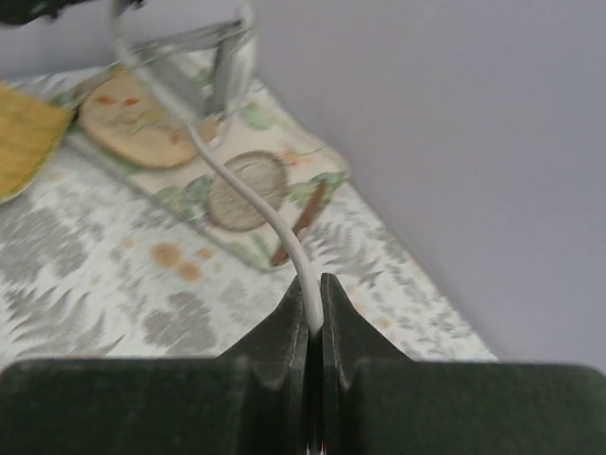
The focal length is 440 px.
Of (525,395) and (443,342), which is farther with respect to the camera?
(443,342)

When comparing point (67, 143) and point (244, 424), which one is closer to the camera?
point (244, 424)

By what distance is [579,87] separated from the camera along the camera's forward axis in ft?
1.71

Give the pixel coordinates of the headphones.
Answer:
(210, 49)

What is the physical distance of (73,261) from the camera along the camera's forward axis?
57.4 centimetres

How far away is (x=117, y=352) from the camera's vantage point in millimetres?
531

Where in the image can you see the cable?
(243,193)

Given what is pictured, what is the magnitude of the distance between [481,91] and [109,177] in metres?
0.56

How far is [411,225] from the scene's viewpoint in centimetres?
78.9

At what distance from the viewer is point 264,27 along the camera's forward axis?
88.5 cm

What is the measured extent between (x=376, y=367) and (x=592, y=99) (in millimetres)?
620

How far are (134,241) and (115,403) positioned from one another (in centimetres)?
62.6

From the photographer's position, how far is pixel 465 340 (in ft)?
2.38

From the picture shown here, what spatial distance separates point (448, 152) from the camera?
684 mm

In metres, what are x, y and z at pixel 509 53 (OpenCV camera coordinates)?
(0.277, -0.233, 0.567)

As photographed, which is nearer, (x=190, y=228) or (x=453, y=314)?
(x=190, y=228)

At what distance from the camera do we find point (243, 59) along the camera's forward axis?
575 mm

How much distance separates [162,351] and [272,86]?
1.968 ft

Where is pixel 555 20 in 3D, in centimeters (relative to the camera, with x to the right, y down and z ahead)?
(31.0, -25.4, 51.6)
